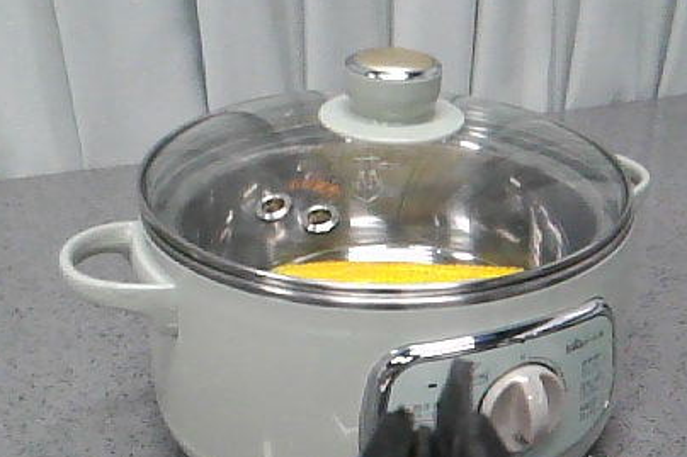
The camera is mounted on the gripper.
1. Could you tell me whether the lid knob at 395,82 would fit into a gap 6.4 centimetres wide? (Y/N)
Y
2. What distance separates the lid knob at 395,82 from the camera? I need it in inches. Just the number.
14.7
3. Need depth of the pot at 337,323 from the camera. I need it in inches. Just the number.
12.6
